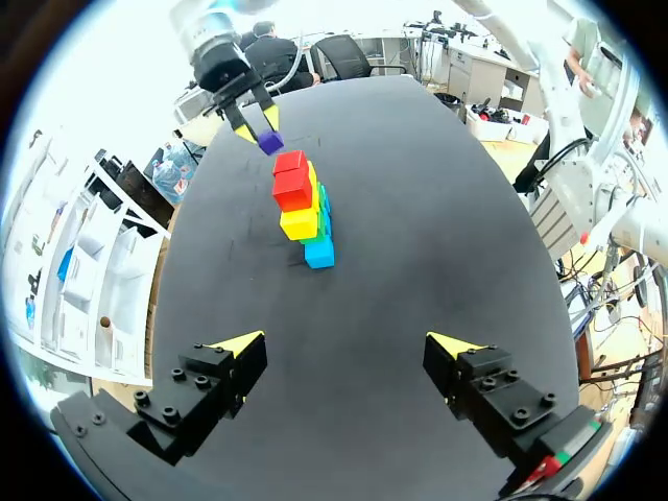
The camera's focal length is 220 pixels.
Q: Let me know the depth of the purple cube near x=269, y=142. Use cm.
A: The purple cube near x=269, y=142 sits 28.2 cm from the camera.
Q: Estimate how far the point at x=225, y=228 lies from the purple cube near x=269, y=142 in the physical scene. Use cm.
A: A straight line from the purple cube near x=269, y=142 to the point at x=225, y=228 would be 16.3 cm long.
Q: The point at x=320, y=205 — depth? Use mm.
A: The distance from the camera to the point at x=320, y=205 is 260 mm.
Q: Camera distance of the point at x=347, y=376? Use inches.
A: The range from the camera to the point at x=347, y=376 is 8.5 in.
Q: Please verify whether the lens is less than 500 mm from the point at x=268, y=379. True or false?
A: True.
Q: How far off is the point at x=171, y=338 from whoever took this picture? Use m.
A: The estimated depth of the point at x=171, y=338 from the camera is 0.258 m.
